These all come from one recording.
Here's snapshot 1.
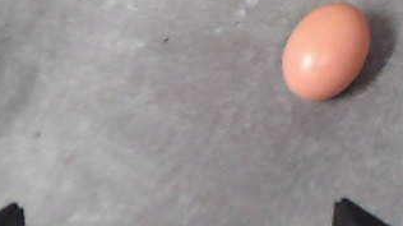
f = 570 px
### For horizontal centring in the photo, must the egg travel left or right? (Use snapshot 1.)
left

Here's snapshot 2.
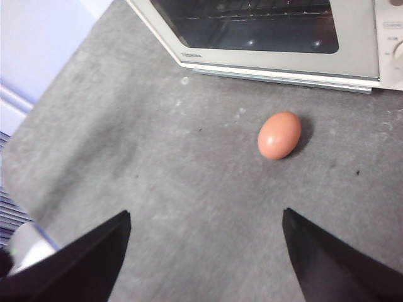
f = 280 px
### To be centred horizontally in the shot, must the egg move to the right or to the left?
left

